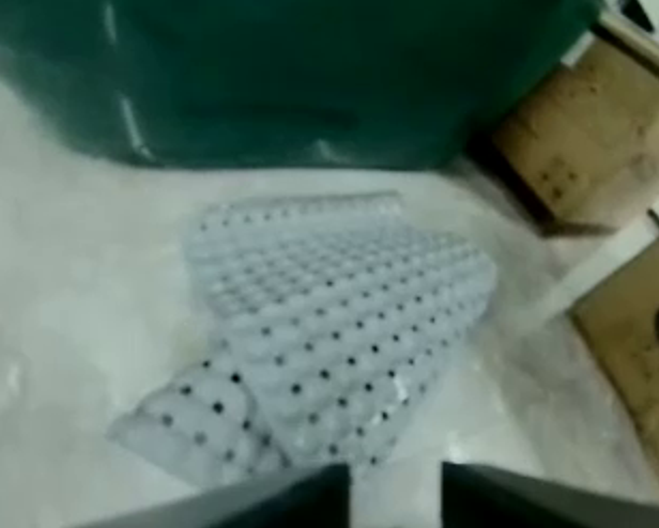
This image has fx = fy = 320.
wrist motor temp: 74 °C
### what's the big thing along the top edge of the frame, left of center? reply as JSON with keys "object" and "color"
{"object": "smooth, shiny container-like object", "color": "dark green"}

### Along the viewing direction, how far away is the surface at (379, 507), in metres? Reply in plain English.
Maybe 0.240 m.

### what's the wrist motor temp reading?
The wrist motor temperature reads 74 °C.

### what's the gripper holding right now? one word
Nothing

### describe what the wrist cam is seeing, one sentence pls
A blurry view of a crumpled, pale bumpy mat with rows of dark holes lying on a whitish surface, with a large dark green object behind it, brown wooden-looking pieces on the right, and dark gripper fingers at the bottom edge.

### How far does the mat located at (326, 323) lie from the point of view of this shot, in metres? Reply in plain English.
0.287 m, roughly.

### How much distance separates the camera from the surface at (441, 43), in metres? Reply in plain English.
About 0.384 m.

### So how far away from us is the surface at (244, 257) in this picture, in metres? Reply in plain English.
Roughly 0.375 m.

